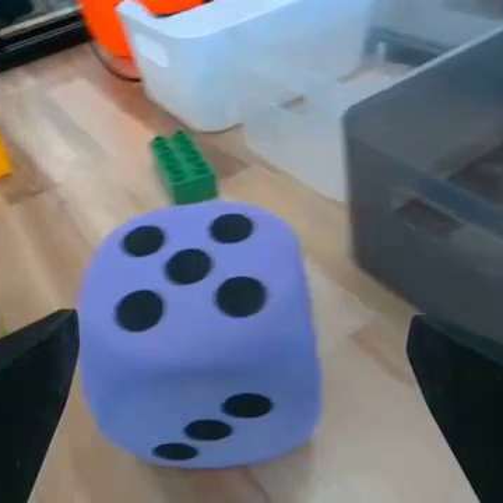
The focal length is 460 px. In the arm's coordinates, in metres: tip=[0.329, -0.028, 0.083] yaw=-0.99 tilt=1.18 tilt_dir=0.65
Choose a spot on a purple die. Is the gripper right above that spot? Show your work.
Purple die: pixel (200, 369)
Where the gripper would land: (273, 485)
Error right in the picture ≈ -0.016 m
Error up in the picture ≈ 0.005 m
Picture right, in the arm's axes = (cos(yaw), sin(yaw)) = (cos(-0.99), sin(-0.99)) = (0.549, -0.836)
Picture up, in the arm's axes = (-sin(yaw), cos(yaw)) = (0.836, 0.549)
Move = error right × picture right + error up × picture up = -0.016 × (0.549, -0.836) + 0.005 × (0.836, 0.549) = (-0.005, 0.016) m
New position = tip + move = (0.329, -0.028) + (-0.005, 0.016) = (0.324, -0.012) m
Length of the move = √((-0.005)² + 0.016²) = 0.017 m
Lined up (within 0.02 m)? 0.017 < 0.02, so yes
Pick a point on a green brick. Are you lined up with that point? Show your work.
Green brick: pixel (185, 172)
Where the gripper would land: (273, 485)
Error right in the picture ≈ -0.036 m
Error up in the picture ≈ 0.191 m
Picture right, in the arm's axes = (cos(yaw), sin(yaw)) = (cos(-0.99), sin(-0.99)) = (0.549, -0.836)
Picture up, in the arm's axes = (-sin(yaw), cos(yaw)) = (0.836, 0.549)
Move = error right × picture right + error up × picture up = -0.036 × (0.549, -0.836) + 0.191 × (0.836, 0.549) = (0.140, 0.135) m
New position = tip + move = (0.329, -0.028) + (0.140, 0.135) = (0.469, 0.107) m
Length of the move = √(0.140² + 0.135²) = 0.194 m
Lined up (within 0.02 m)? 0.194 ≥ 0.02, so no
